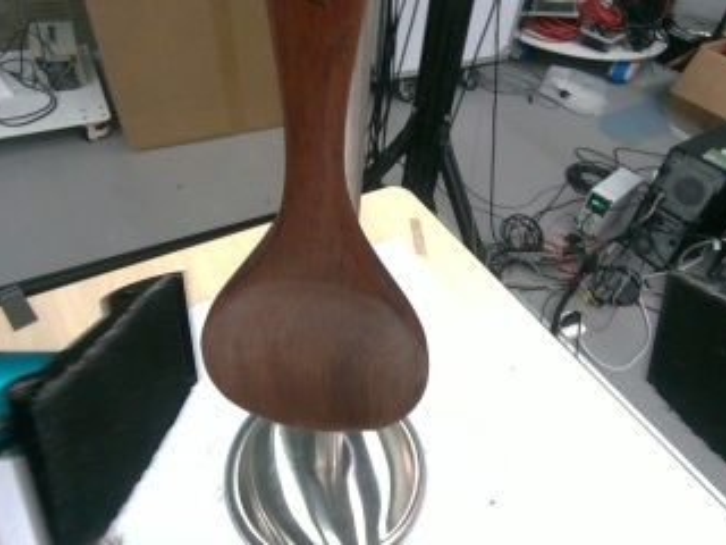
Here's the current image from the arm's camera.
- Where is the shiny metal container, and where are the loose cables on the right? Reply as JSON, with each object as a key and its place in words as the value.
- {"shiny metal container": "on the white tabletop", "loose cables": "on the floor next to the electronic equipment"}
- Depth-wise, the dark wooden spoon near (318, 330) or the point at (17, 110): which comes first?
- the dark wooden spoon near (318, 330)
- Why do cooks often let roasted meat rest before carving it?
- Resting helps the meat keep more of its juices when it is cut.
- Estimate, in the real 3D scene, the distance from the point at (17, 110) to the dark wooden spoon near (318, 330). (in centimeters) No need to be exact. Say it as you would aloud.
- two hundred two centimetres
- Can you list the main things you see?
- I can see a wooden utensil, a shiny metal container, a table with a white surface, my gripper's pads, cardboard boxes, and cables and electronic equipment on the floor.
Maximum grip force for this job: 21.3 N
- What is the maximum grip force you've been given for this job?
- 21.3 N
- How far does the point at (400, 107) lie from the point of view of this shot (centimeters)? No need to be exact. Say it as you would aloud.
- two hundred fifteen centimetres
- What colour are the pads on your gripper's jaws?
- The pads on my gripper's jaws are black.
